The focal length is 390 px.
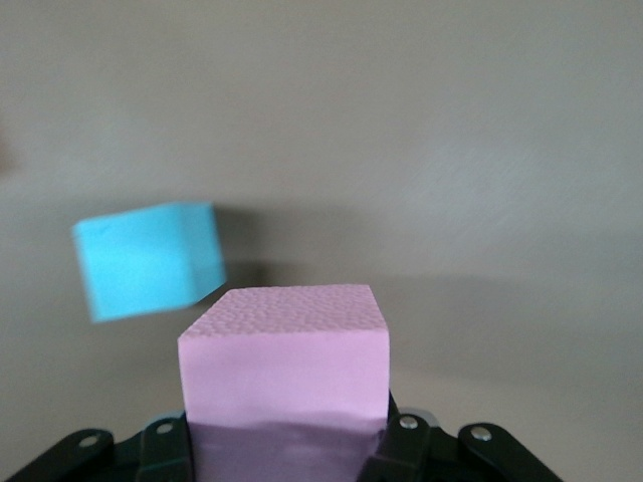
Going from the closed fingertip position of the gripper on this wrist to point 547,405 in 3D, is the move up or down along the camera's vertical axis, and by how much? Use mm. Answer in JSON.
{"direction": "down", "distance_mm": 56}

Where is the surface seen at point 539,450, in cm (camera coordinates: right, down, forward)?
(15.5, 15.0, 27.7)

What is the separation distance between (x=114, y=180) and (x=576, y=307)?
1.111 feet

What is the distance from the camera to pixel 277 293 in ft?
0.537

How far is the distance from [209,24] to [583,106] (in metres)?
0.259

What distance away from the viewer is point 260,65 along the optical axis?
266 millimetres

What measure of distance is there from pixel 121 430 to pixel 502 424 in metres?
0.284

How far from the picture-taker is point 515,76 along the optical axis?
0.257m

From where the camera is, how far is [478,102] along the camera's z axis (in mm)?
260

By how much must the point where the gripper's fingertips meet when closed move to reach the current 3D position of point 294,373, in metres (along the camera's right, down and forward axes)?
(0.002, -0.022, -0.052)

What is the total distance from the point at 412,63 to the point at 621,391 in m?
0.270

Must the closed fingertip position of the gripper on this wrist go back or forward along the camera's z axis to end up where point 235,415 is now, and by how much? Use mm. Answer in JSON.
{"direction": "back", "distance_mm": 50}

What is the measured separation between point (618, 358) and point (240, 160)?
0.298 m

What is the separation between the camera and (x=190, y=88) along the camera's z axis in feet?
0.888

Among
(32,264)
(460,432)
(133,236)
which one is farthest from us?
(32,264)

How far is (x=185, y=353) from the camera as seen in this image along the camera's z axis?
11.0cm

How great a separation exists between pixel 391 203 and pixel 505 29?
5.38 inches

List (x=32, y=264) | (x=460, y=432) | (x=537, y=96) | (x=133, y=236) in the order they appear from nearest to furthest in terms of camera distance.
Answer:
(x=460, y=432)
(x=133, y=236)
(x=537, y=96)
(x=32, y=264)

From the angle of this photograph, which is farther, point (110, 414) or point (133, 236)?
point (110, 414)

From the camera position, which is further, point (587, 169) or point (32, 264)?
point (32, 264)

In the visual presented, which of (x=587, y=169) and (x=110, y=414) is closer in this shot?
(x=587, y=169)

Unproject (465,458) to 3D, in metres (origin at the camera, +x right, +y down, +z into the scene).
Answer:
(0.038, 0.058, 0.103)

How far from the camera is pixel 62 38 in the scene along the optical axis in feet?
0.894

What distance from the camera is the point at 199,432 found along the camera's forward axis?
0.118m

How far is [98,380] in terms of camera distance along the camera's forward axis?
0.955 feet

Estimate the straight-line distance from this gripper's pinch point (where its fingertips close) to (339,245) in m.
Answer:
0.126

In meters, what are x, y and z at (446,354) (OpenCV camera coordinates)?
(0.087, 0.080, 0.275)
